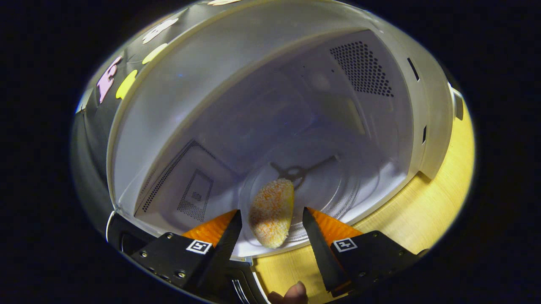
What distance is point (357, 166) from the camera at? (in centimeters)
15.9 cm
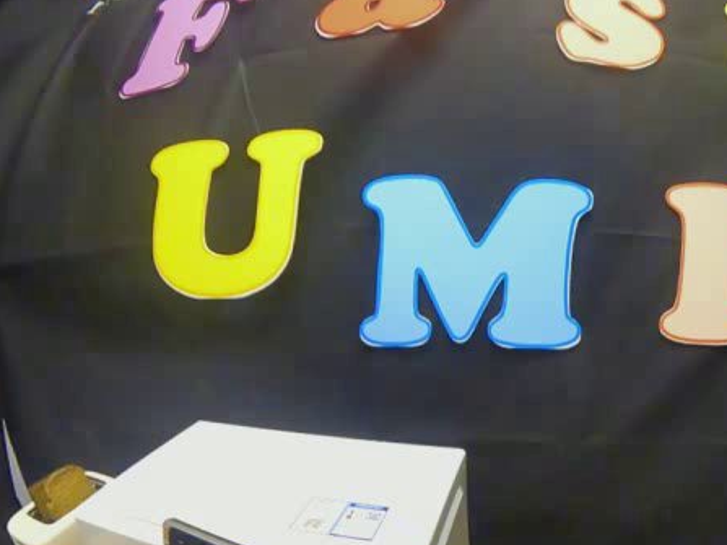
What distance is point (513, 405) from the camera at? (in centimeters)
69.8 cm
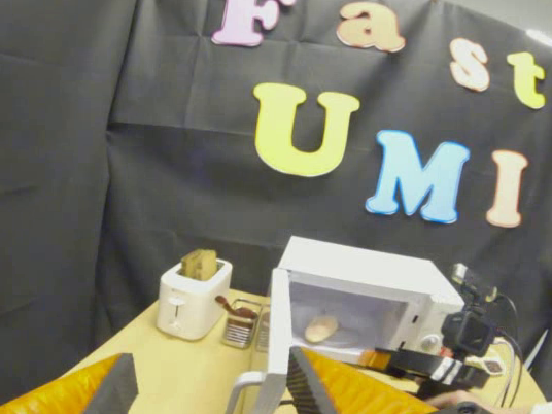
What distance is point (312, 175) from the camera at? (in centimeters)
109.8 cm
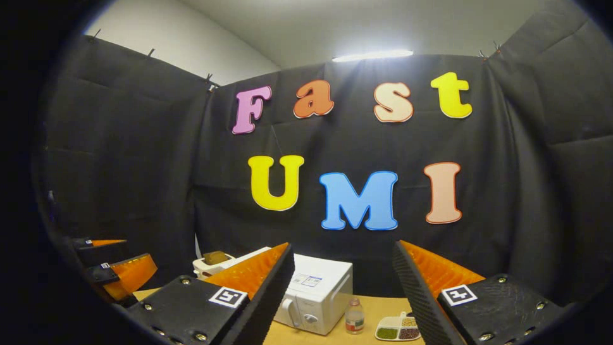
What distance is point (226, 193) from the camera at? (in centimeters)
112.3 cm
